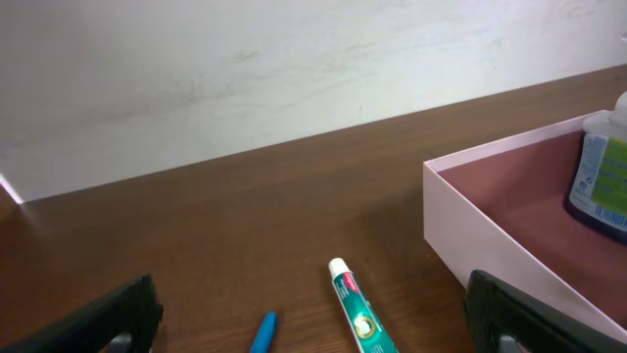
<question>Up or down from the gripper's aim in the wrist cam: how far to the toothpaste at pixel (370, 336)?
A) up: 14 cm
B) down: 14 cm</question>
<answer>B</answer>
<question>how far is the toothpaste off the gripper centerline, left or right?
A) left: 4 cm
B) right: 4 cm</question>
<answer>B</answer>
<question>Report the distance the toothpaste lies ahead of the fingertips along the gripper's heading.
A) 9 cm
B) 19 cm</question>
<answer>A</answer>
